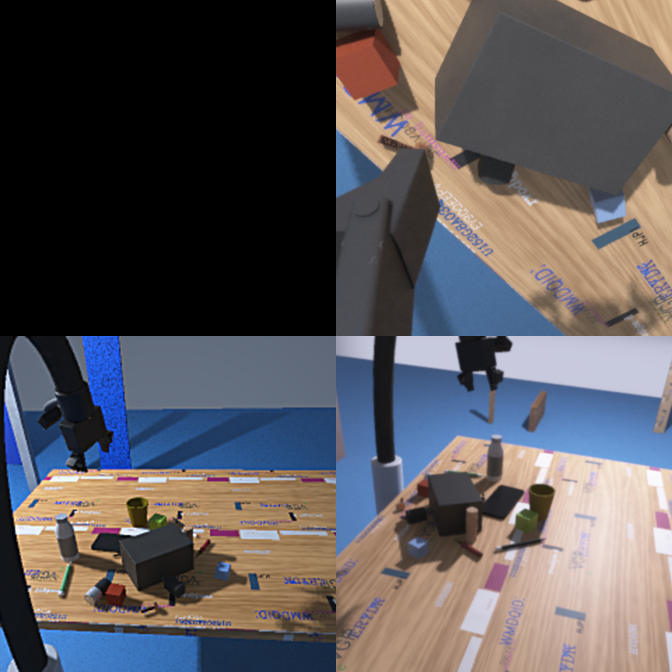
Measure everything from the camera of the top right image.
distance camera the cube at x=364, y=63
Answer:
36.4 centimeters
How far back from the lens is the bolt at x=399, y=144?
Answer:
43.9 centimeters
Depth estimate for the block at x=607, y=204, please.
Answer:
48.6 centimeters
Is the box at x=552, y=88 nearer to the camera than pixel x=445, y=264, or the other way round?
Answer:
The box at x=552, y=88
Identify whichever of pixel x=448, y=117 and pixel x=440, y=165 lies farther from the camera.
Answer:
Pixel x=440, y=165
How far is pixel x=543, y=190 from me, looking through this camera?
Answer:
50.6 centimeters
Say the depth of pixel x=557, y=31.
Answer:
31.9 centimeters
